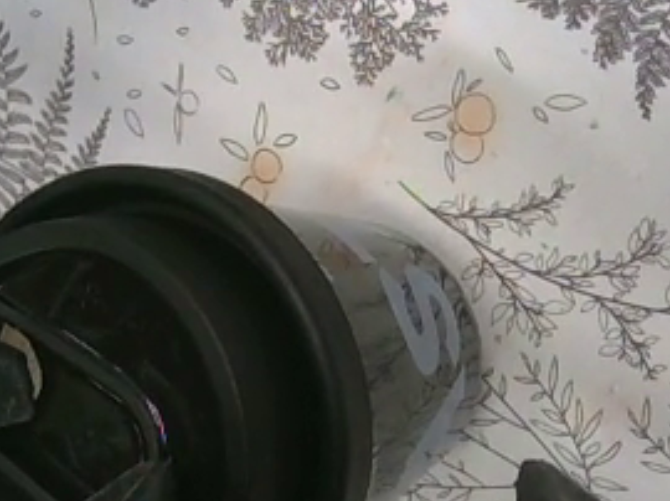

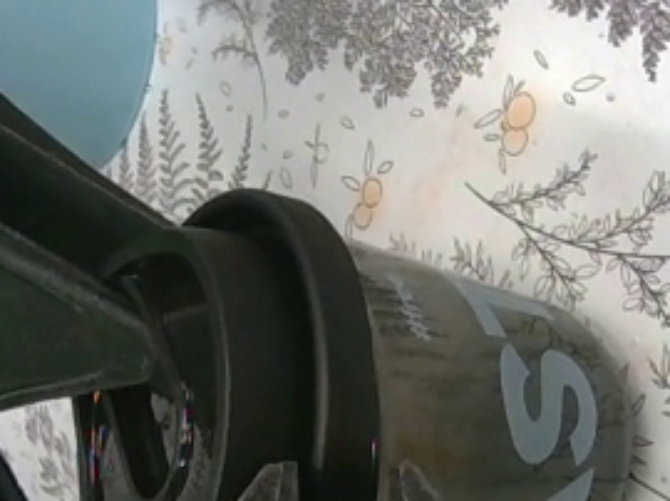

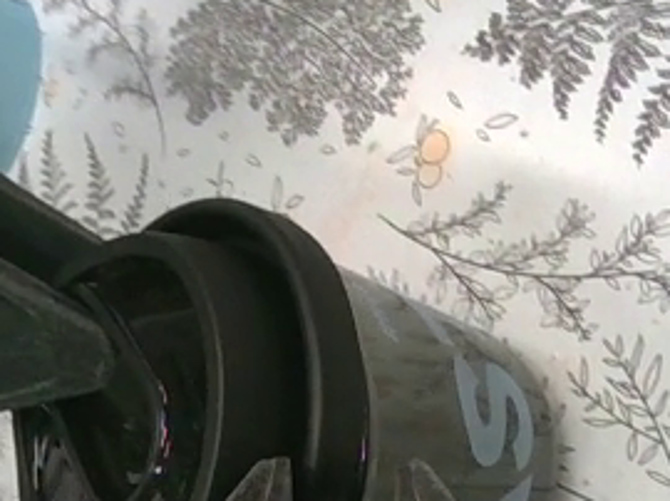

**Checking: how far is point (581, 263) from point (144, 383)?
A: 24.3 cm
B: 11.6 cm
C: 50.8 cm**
B

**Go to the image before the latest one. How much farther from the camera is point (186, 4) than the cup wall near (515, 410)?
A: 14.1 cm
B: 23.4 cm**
B

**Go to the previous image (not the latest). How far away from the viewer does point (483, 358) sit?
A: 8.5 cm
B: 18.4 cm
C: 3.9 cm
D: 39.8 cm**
B

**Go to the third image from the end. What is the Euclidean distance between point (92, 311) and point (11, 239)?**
1.9 cm.

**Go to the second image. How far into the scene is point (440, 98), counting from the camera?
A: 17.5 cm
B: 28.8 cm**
B

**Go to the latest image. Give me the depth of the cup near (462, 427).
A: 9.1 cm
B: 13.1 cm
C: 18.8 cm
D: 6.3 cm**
C

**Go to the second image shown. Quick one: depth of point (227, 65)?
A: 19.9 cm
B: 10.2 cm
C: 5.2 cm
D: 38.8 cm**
D

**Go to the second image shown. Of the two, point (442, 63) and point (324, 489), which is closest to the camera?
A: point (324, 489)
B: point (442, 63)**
A

